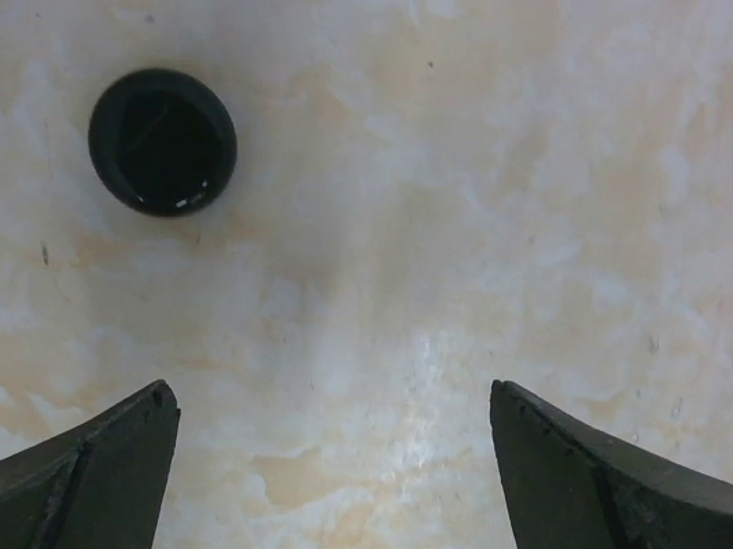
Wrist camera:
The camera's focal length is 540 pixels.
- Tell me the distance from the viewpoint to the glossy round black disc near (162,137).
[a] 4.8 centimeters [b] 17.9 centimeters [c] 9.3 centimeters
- [b]
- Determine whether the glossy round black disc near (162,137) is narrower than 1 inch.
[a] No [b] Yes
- [a]
